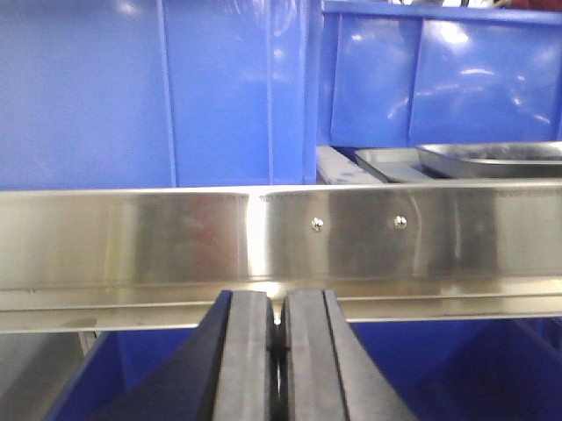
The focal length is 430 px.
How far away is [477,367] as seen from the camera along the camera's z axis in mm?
863

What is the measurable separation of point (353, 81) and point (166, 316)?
389 mm

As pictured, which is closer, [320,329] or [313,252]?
[320,329]

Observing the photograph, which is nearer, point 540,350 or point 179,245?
point 179,245

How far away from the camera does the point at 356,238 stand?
11.48 inches

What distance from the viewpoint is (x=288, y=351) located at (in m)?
0.089

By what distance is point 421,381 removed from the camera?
2.861 feet

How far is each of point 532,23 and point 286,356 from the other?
612 mm

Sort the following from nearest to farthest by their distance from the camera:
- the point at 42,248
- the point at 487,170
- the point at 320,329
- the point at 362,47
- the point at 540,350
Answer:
the point at 320,329
the point at 42,248
the point at 487,170
the point at 362,47
the point at 540,350

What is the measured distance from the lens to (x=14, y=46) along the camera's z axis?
285 millimetres

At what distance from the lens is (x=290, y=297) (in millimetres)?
108

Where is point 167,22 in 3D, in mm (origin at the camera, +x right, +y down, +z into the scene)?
(-67, -109, 283)

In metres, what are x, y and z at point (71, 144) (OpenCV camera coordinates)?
(-0.138, -0.032, 0.301)

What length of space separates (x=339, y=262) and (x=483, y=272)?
99 millimetres

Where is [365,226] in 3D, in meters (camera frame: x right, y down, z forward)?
(0.063, 0.024, 0.290)

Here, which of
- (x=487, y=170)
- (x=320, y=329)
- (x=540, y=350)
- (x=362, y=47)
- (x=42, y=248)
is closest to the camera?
(x=320, y=329)

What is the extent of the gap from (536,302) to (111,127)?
12.51 inches

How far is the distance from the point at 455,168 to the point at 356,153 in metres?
0.138

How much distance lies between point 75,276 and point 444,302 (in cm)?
24.9

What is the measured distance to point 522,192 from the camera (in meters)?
0.290

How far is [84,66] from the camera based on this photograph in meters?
0.290

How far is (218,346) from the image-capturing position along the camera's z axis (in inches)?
3.51

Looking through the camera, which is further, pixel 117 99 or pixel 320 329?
pixel 117 99
